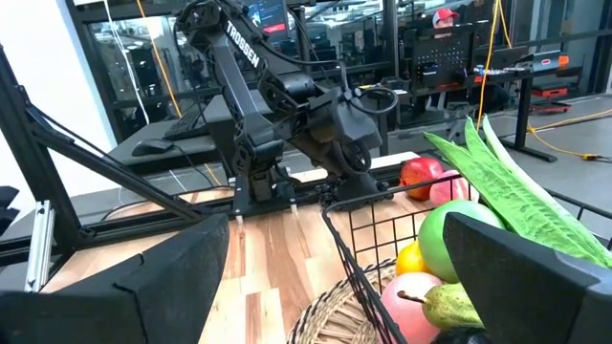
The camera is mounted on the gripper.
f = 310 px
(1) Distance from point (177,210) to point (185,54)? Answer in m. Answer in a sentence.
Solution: Between point (185,54) and point (177,210), the distance is 3.099 metres.
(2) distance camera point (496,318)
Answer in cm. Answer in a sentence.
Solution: The camera sees point (496,318) at a depth of 8.1 centimetres.
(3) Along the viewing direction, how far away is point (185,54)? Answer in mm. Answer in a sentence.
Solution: Point (185,54) lies at roughly 3184 millimetres from the camera.
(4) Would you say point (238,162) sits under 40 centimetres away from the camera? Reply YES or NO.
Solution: NO.
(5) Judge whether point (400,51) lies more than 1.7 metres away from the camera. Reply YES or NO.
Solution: YES.
